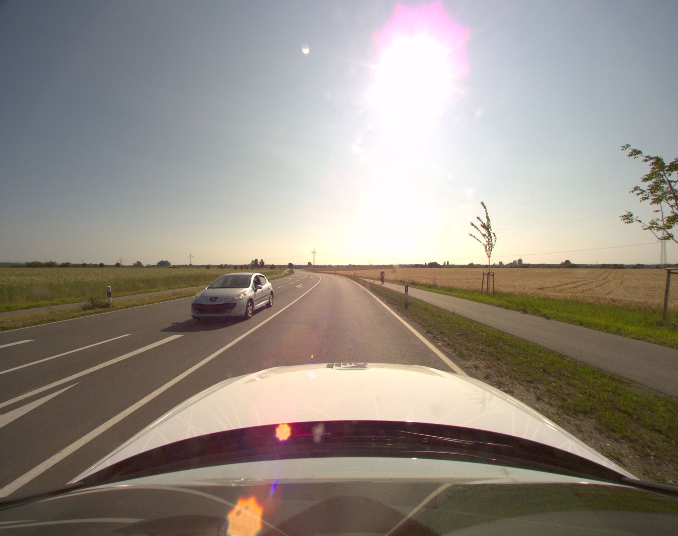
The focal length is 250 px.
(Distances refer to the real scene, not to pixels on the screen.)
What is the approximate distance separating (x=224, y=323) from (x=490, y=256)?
1680 centimetres

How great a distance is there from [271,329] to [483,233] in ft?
53.8

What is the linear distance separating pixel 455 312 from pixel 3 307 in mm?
20594

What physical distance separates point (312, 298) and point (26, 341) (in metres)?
9.44

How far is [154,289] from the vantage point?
21.3 meters

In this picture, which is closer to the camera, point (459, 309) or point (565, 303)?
point (459, 309)

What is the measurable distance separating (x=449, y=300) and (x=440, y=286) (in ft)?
32.8

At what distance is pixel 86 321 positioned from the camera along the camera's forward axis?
827 centimetres

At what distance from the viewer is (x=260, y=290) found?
9232 millimetres

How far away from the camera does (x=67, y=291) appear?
1604 centimetres

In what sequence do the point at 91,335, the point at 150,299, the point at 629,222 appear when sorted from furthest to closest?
the point at 150,299 > the point at 629,222 > the point at 91,335

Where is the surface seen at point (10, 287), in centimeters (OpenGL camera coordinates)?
(-1812, -113, -1380)

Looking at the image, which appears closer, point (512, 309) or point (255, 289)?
point (255, 289)

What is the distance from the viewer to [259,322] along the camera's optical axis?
743 cm

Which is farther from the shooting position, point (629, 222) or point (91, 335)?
point (629, 222)

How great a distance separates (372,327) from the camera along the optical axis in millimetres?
6576

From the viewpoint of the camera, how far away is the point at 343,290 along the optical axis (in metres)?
17.3

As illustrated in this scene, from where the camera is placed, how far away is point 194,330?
656cm

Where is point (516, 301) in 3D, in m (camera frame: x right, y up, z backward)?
(9.32, -1.84, -13.70)

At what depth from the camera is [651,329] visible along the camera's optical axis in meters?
7.39

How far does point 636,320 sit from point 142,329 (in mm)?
14865

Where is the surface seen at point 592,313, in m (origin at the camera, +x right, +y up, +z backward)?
(9.47, -1.76, -9.65)

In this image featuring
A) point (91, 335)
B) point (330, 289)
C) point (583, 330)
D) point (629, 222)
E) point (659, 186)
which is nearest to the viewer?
point (91, 335)
